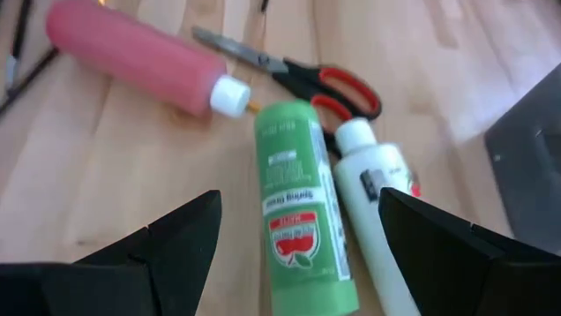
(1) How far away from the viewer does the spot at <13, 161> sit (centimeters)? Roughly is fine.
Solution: Around 21 cm
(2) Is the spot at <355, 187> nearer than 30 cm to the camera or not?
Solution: Yes
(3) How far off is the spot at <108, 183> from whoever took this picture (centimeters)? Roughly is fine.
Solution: Around 21 cm
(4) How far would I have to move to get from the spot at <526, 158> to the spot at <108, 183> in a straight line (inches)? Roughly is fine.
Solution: Around 13 in
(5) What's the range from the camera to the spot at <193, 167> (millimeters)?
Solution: Around 224 mm
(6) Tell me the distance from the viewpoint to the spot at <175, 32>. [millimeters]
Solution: Around 282 mm
